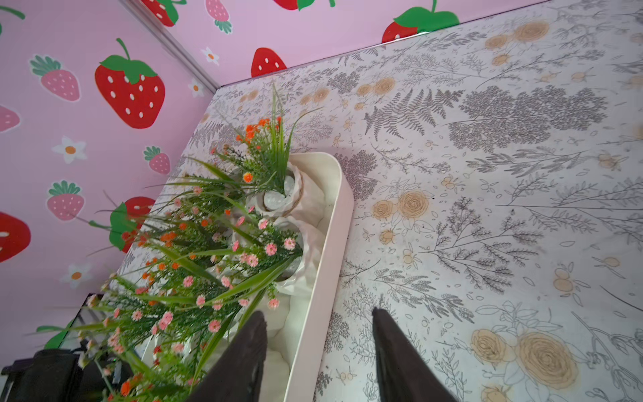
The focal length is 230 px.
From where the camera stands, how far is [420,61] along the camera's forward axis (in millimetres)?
414

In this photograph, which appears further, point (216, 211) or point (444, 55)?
point (444, 55)

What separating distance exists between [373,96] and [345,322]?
0.367 metres

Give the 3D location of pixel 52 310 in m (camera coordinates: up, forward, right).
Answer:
(-0.273, 0.585, -0.687)

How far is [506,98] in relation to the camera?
0.312m

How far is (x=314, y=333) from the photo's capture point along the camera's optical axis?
10.06 inches

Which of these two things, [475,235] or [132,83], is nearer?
[475,235]

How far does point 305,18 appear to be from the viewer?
528 millimetres

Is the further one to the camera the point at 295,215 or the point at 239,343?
the point at 295,215

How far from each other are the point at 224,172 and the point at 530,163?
38.7 centimetres

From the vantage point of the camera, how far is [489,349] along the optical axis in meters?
0.220

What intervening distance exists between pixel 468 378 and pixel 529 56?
0.398 meters

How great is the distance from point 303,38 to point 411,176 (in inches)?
17.93

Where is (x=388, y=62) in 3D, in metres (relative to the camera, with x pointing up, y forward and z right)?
(0.252, 0.453, 0.144)

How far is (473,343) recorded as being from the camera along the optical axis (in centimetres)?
22.8

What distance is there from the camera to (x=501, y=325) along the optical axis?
22.3 cm

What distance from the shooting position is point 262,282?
8.71 inches

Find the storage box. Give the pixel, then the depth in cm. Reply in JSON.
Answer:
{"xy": [334, 244], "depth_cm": 28.4}
